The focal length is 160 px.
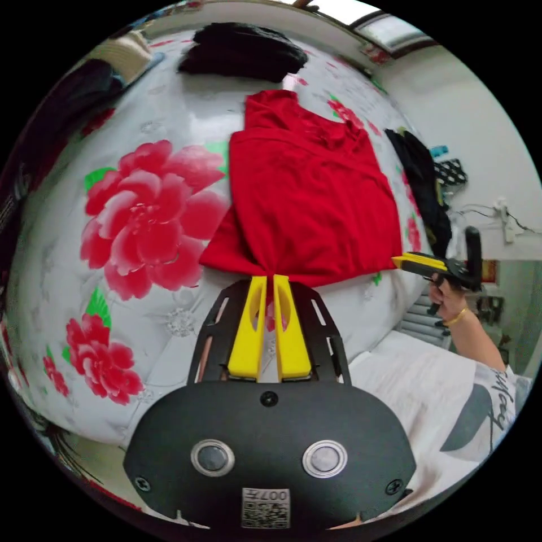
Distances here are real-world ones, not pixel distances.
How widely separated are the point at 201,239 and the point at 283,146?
0.227 meters

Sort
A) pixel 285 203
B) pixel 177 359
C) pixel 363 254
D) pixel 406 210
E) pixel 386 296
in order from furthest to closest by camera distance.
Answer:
pixel 406 210, pixel 386 296, pixel 363 254, pixel 285 203, pixel 177 359

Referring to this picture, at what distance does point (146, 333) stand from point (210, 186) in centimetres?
23.2

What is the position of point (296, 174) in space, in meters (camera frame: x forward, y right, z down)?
(0.244, 0.040, -0.177)

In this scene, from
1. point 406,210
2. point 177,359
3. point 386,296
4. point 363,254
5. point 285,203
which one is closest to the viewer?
point 177,359

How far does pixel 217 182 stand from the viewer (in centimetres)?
20.7

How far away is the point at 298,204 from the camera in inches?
9.62

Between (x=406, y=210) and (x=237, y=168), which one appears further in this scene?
(x=406, y=210)

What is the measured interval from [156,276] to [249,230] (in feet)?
0.474

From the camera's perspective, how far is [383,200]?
1.147 ft

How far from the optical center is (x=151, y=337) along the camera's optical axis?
0.175 meters

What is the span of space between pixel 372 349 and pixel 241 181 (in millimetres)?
491

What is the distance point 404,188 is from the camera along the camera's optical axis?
475mm

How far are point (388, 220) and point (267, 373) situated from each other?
18.08 inches

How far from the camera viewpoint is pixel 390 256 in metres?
0.348

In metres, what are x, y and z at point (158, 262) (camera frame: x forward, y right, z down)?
(0.181, -0.154, -0.018)

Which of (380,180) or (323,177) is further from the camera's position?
(380,180)

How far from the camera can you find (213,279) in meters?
0.209

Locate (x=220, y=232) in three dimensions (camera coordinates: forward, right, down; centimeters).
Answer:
(21.0, -7.4, -6.1)

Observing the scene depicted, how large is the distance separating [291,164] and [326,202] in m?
0.094

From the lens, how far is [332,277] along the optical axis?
26.7cm

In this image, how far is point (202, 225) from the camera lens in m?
0.202

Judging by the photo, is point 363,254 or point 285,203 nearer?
point 285,203
